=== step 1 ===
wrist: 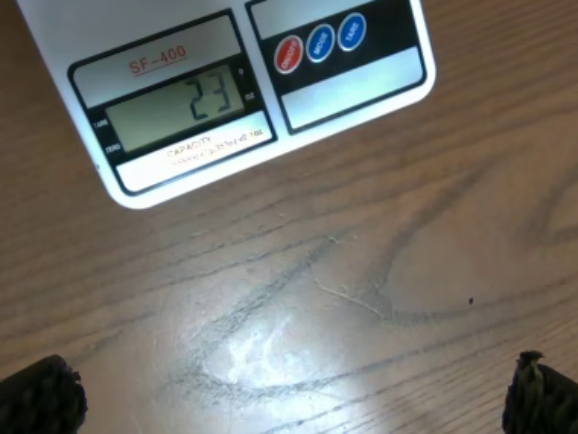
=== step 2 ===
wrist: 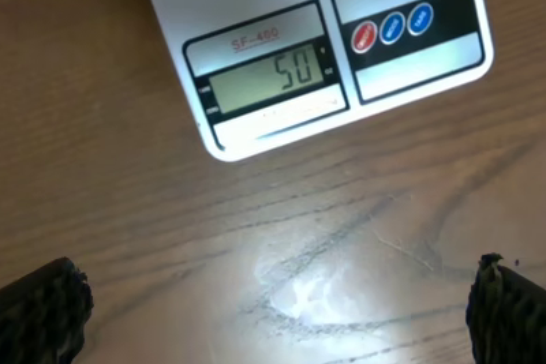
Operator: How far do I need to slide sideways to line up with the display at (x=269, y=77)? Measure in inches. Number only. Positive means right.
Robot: -0.2
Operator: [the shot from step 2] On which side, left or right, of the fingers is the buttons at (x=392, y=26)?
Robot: right
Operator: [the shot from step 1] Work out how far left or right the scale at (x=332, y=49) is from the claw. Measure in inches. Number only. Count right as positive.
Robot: +0.6
